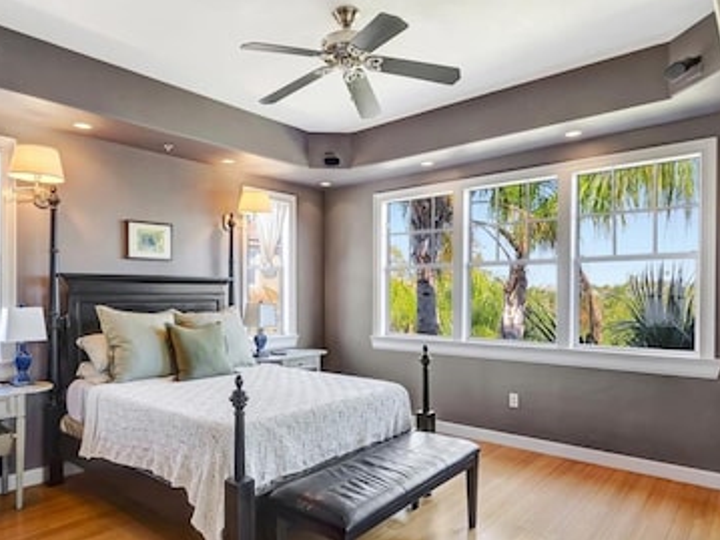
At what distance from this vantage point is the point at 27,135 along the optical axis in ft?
12.5

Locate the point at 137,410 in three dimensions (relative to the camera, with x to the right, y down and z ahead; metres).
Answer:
(-1.29, 0.81, 2.96)

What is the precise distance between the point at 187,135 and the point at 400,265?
8.29 ft

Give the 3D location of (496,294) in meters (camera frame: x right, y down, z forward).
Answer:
(1.27, 0.24, 4.99)

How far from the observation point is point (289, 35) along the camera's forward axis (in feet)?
10.9

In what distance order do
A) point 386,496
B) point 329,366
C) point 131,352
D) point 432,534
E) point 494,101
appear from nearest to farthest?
1. point 386,496
2. point 432,534
3. point 131,352
4. point 494,101
5. point 329,366

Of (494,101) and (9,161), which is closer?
(9,161)

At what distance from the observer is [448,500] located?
3.49 metres

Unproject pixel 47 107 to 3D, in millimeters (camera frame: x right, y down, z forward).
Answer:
(-2087, -1071, 3496)

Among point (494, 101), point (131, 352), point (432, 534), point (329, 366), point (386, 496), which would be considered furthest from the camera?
point (329, 366)

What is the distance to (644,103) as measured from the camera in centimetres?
368

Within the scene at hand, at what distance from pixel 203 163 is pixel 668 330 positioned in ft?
13.6

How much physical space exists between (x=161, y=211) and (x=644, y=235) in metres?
3.97

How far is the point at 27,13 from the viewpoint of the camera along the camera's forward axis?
9.86 ft

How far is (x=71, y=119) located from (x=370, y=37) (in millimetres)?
2355

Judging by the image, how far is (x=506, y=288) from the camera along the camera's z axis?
4.93 metres

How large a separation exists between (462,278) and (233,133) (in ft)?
8.17

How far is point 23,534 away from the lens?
9.46ft

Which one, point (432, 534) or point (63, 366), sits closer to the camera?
point (432, 534)

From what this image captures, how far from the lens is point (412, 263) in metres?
5.57

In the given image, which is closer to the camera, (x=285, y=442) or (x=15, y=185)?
(x=285, y=442)

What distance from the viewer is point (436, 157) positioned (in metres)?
4.92

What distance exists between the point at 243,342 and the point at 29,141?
217 cm
